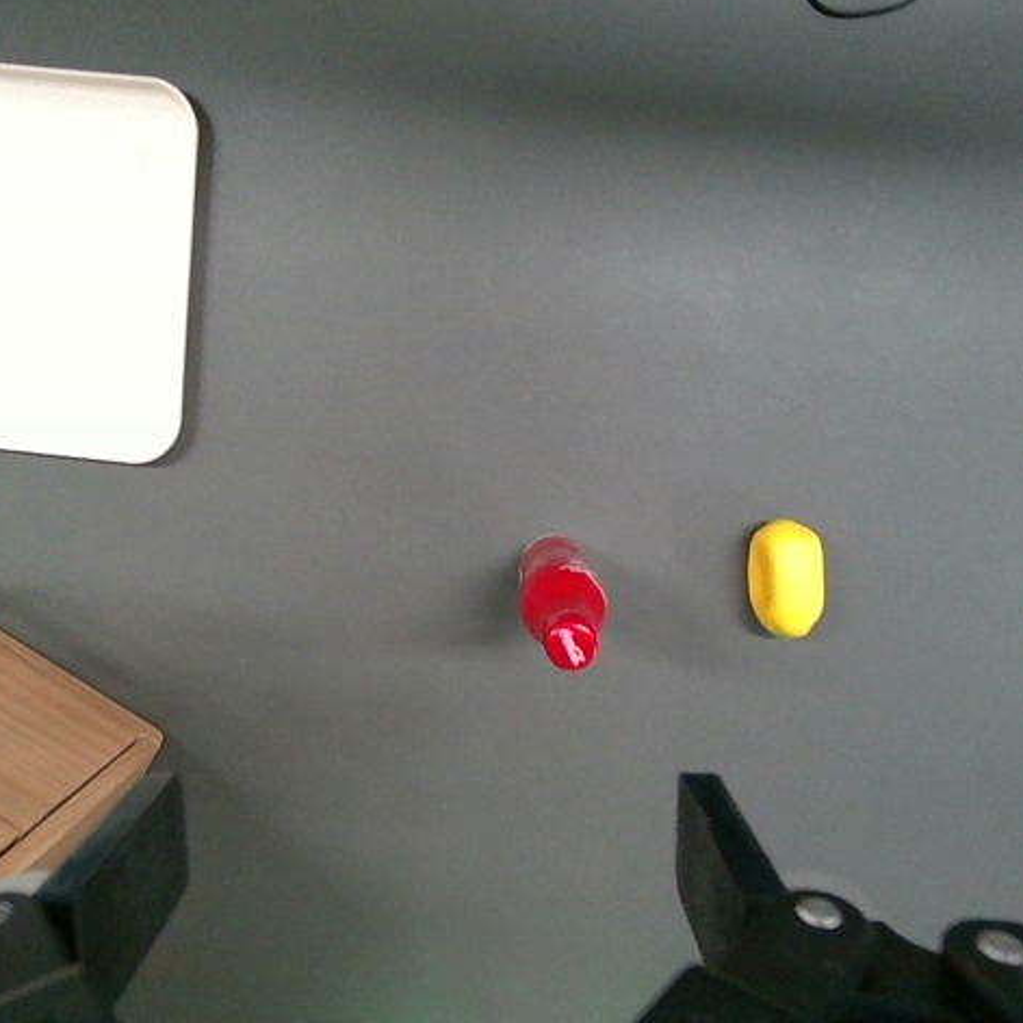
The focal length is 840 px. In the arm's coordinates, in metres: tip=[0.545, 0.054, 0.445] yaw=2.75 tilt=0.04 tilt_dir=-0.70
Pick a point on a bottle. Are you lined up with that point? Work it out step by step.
Bottle: at (562, 594)
Spot straight below the gripper: (485, 503)
Gap right in the image ≈ 0.047 m
Gap up in the image ≈ -0.038 m
Image right, in the arm's axes = (cos(yaw), sin(yaw)) = (cos(2.75), sin(2.75)) = (-0.924, 0.382)
Image up, in the arm's axes = (-sin(yaw), cos(yaw)) = (-0.382, -0.924)
Move = gap right × image right + gap up × image up = 0.047 × (-0.924, 0.382) + (-0.038) × (-0.382, -0.924) = (-0.029, 0.053) m
Goal = tip + move = (0.545, 0.054) + (-0.029, 0.053) = (0.516, 0.107) m
Length of the move = √((-0.029)² + 0.053²) = 0.060 m
Lined up (within 0.02 m)? 0.060 ≥ 0.02, so no
